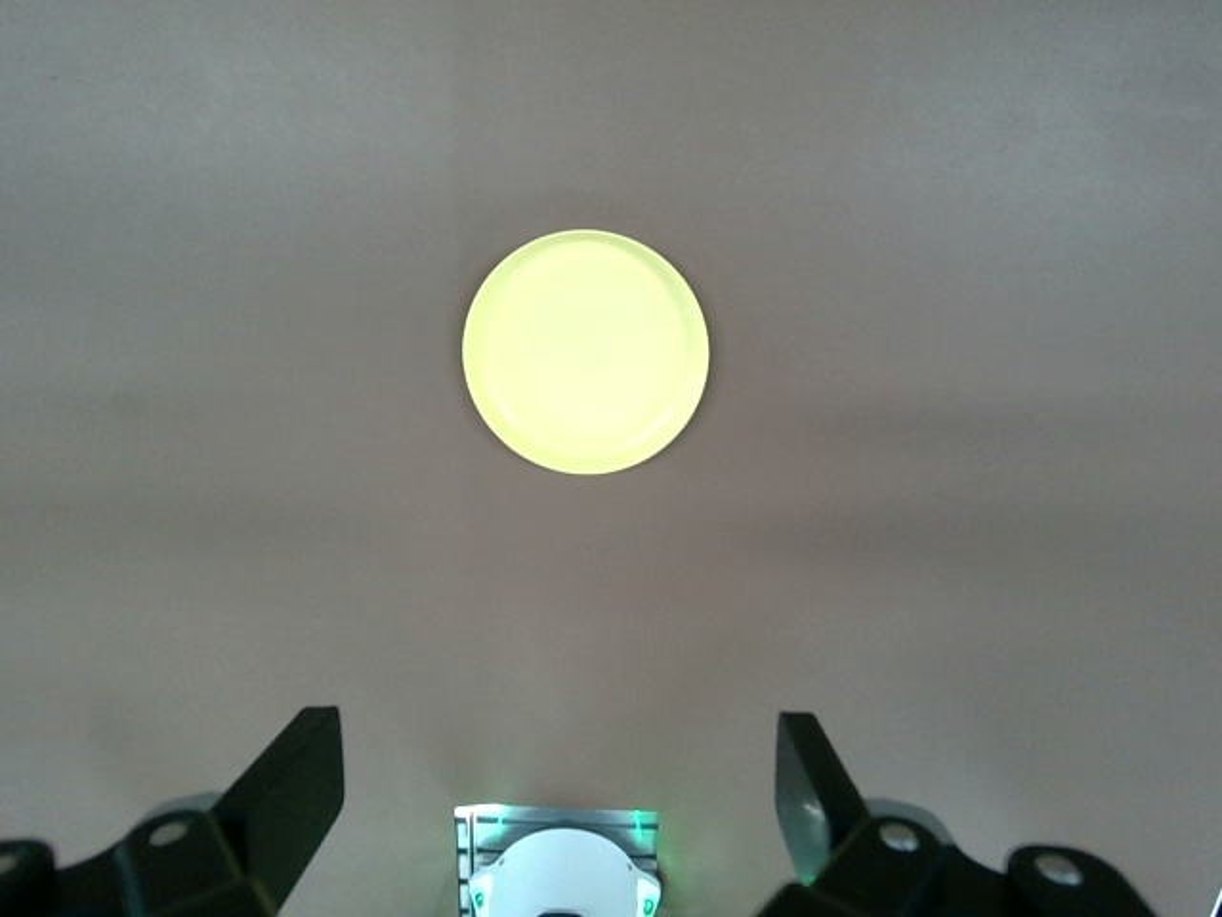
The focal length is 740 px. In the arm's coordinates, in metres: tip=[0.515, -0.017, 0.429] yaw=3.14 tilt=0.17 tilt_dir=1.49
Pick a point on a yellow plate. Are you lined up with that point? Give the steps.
Yellow plate: pixel (587, 335)
Going straight down, the gripper lands at: (602, 383)
Gap right in the image ≈ -0.010 m
Gap up in the image ≈ 0.037 m
Image right, in the arm's axes = (cos(yaw), sin(yaw)) = (cos(3.14), sin(3.14)) = (-1.000, 0.002)
Image up, in the arm's axes = (-sin(yaw), cos(yaw)) = (-0.002, -1.000)
Move = gap right · image right + gap up · image up = -0.010 · (-1.000, 0.002) + 0.037 · (-0.002, -1.000) = (0.010, -0.037) m
Target = tip + move = (0.515, -0.017) + (0.010, -0.037) = (0.525, -0.054) m
Distance to move = √(0.010² + (-0.037)²) = 0.038 m
Lined up (within 0.02 m)? 0.038 ≥ 0.02, so no
